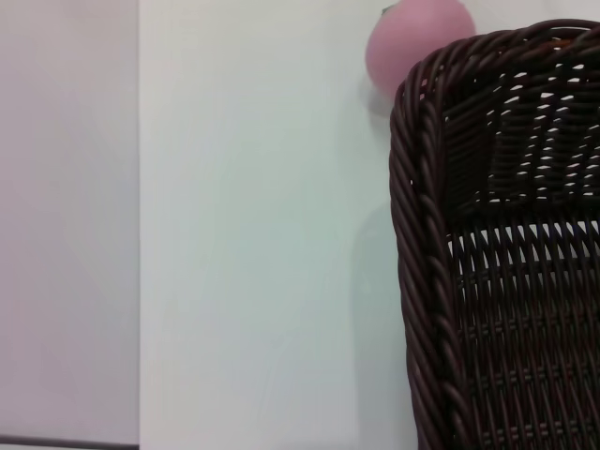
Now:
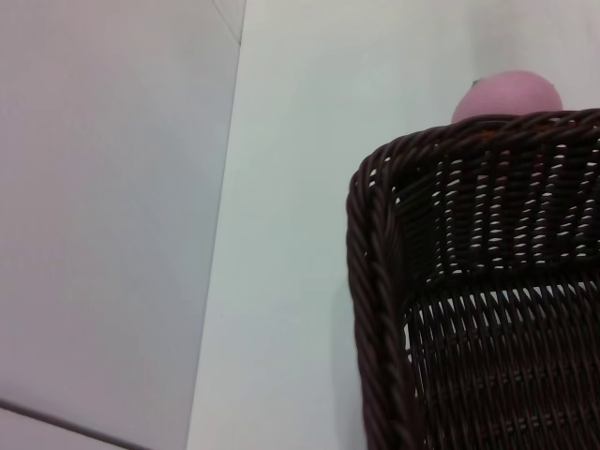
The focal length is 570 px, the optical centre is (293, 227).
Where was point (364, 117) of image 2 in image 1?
[276, 61]
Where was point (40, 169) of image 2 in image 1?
out of view
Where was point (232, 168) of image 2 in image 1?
[144, 134]
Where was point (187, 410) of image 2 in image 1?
[134, 394]
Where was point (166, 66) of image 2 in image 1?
[48, 31]
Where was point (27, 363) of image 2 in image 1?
out of view
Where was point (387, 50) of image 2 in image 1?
out of view
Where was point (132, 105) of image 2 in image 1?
[14, 81]
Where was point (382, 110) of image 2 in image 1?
[294, 51]
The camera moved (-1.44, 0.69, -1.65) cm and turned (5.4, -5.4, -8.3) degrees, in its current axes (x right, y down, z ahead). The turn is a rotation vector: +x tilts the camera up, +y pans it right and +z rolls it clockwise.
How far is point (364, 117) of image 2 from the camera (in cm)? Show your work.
Match in image 1: (276, 61)
Lens distortion: small
Corrected for the turn = (276, 61) rotated by (-5.4, 5.4, 8.3) degrees = (349, 120)
Disparity in x = 349 - 364 = -15 px
Pixels from centre = 349 - 293 = 56 px
Depth = (focal length · move right - pixels from centre · move ahead) / disparity = (570 · (-1.44) - 56 · (-1.65)) / (-15) = (-820.8 - (-92.4)) / (-15) = -728.4 / (-15) = 48.6 cm
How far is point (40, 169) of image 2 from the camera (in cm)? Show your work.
Match in image 1: out of view, so can't triangulate
Estimated depth ≈ 30.1 cm
